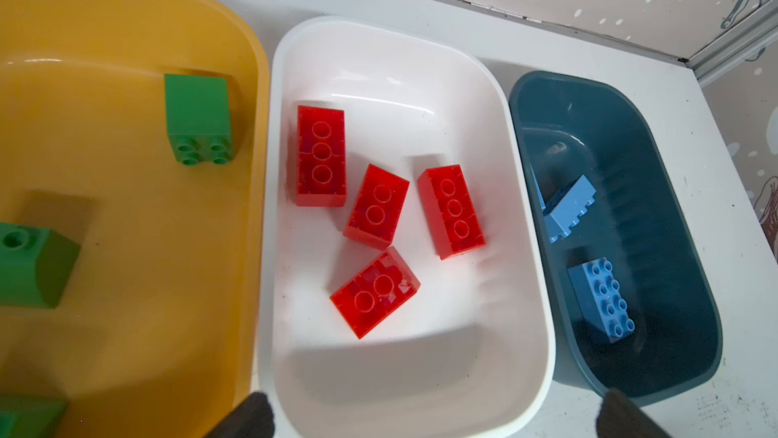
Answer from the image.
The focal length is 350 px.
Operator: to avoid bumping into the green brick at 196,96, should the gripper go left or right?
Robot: right
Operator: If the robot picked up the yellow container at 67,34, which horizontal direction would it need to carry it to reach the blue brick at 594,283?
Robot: right
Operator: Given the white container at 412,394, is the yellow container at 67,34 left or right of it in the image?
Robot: left
